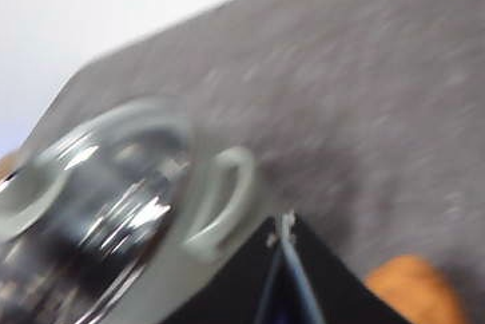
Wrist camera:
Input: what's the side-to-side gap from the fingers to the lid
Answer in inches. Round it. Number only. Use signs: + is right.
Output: -7
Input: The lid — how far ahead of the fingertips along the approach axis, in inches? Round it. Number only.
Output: 12
